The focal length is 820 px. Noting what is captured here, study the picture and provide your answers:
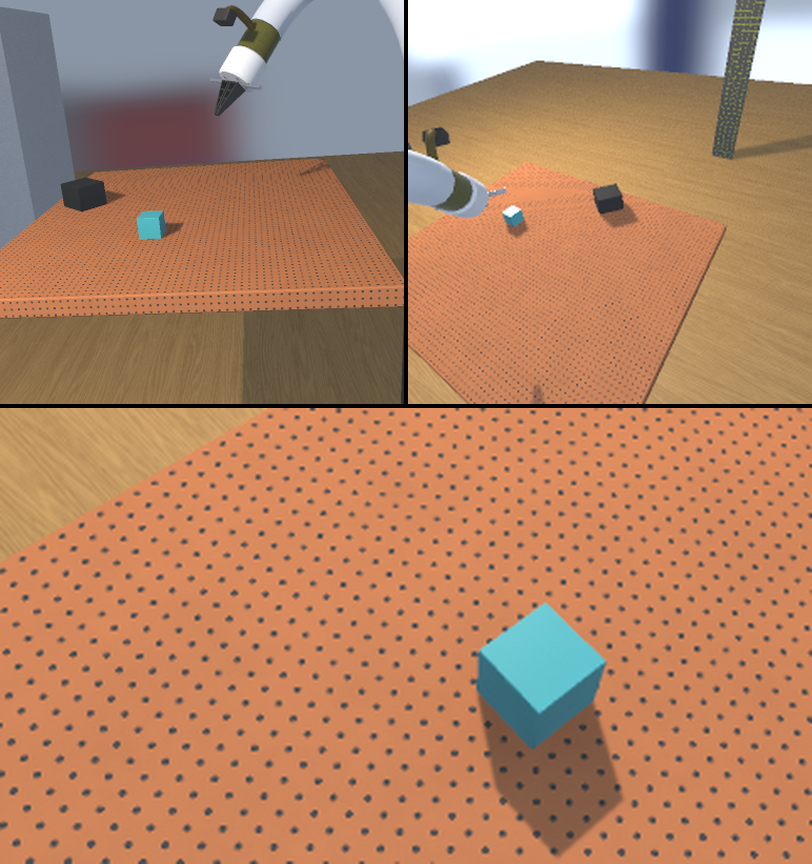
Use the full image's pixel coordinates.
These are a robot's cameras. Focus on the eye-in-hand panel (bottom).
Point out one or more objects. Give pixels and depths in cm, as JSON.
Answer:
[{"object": "block", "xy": [539, 675], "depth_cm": 33.9}]

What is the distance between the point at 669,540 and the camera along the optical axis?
418 mm

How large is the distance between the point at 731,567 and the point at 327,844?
0.793ft

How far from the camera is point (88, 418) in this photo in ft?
5.506

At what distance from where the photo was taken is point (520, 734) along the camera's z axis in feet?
1.190

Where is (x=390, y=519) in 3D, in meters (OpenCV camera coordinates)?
(-0.006, -0.060, 0.433)

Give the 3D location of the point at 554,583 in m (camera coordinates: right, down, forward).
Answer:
(0.076, -0.026, 0.408)

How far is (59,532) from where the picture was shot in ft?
1.434

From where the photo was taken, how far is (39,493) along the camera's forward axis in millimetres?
1590

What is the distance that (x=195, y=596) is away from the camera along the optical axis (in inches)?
16.30

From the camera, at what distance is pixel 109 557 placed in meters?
0.428

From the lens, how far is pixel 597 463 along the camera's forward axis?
0.446 meters
